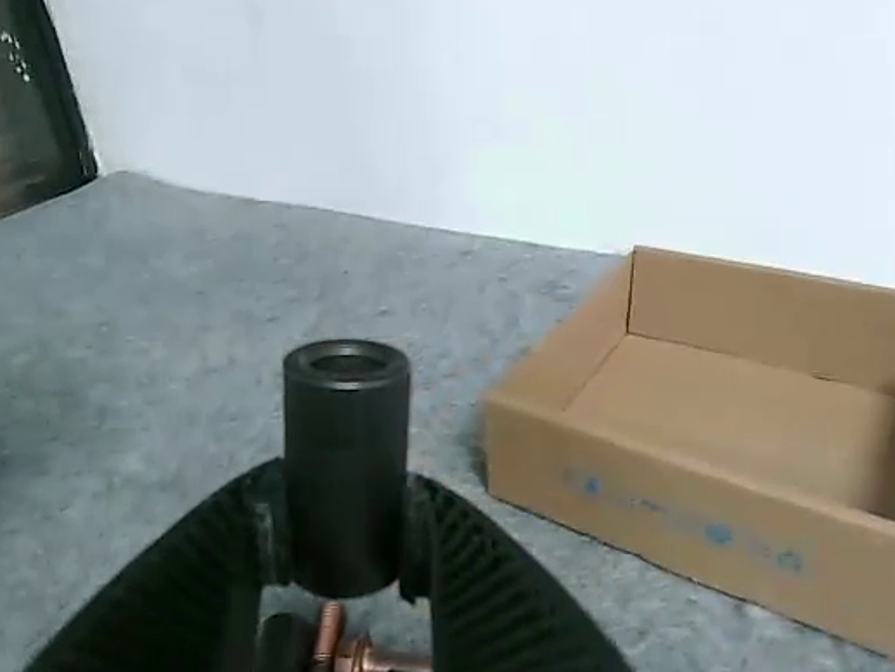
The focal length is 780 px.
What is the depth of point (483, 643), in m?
0.091
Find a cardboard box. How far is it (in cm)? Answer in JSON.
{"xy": [717, 416], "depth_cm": 35.1}
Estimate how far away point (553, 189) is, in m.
0.503
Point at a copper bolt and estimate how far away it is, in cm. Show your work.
Pixel: (359, 660)
Edge pixels: (334, 660), (413, 656)
Apparent size = √((413 - 334)² + (660 - 656)²) = 79 px
Real size ≈ 2.6 cm
Distance = focal length · real size / apparent size = 780 · 2.6 / 79 = 25.7 cm
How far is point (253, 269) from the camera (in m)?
0.545
